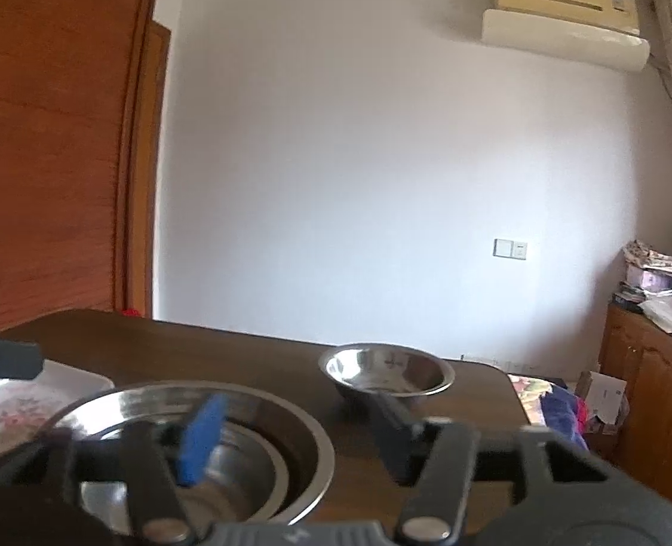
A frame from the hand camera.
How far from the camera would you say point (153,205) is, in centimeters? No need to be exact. 225 cm.
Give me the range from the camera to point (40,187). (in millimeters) 970 mm.
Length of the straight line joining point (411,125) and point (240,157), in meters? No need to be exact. 0.88 m.
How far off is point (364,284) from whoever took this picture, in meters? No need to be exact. 2.13 m.
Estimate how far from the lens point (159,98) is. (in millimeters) 2145 mm.
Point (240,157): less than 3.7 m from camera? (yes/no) Yes.
